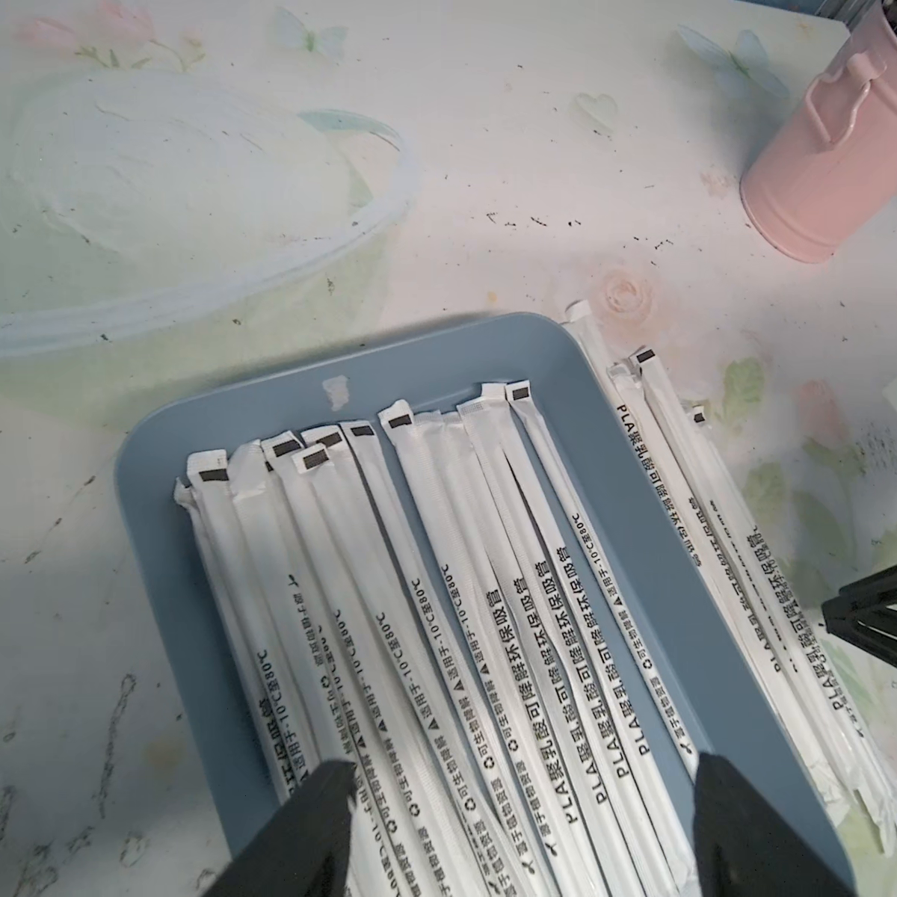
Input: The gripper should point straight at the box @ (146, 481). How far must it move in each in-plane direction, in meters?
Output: 0.128 m left, 0.010 m up
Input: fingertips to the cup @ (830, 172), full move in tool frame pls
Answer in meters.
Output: 0.201 m right, 0.107 m up, 0.312 m forward
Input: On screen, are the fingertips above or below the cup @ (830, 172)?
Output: below
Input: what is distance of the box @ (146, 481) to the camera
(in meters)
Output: 0.172 m
